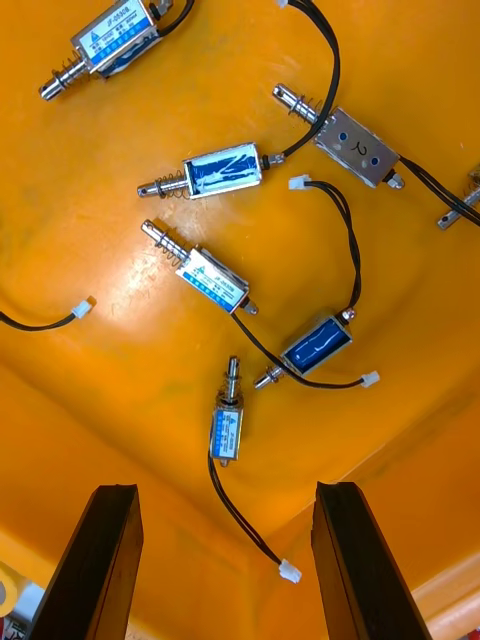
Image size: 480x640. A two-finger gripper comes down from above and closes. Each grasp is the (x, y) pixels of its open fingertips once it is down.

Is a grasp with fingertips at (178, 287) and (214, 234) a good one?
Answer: Yes

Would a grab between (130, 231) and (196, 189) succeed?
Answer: No

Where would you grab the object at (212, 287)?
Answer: [[172, 291], [219, 227]]

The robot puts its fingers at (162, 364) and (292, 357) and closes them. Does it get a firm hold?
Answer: No

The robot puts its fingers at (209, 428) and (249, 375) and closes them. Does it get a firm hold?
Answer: No

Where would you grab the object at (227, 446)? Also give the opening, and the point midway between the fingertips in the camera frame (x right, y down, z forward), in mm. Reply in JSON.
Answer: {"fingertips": [[192, 399], [266, 406]], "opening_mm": 37, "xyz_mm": [-1, 46, 195]}

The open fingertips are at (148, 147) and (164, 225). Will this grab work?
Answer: No

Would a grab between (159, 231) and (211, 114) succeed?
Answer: No

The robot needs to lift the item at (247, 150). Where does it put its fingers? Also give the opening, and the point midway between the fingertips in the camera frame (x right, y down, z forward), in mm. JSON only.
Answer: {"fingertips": [[198, 127], [220, 221]], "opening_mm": 39, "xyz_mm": [-9, -56, 164]}

